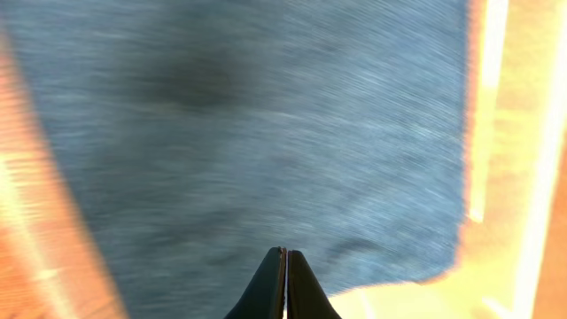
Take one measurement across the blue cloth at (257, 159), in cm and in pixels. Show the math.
True size ~ 21.6 cm
Edges: (57, 159), (462, 159)
Apparent size = 462 - 57 = 405 px
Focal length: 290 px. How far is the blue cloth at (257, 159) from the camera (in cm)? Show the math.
Distance = focal length * true size / apparent size = 290 * 21.6 / 405 = 15.5 cm
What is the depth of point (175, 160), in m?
0.14
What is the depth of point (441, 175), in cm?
17.2
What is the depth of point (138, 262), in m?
0.15
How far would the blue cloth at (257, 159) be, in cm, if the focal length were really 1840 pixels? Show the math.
Distance = focal length * true size / apparent size = 1840 * 21.6 / 405 = 98.1 cm
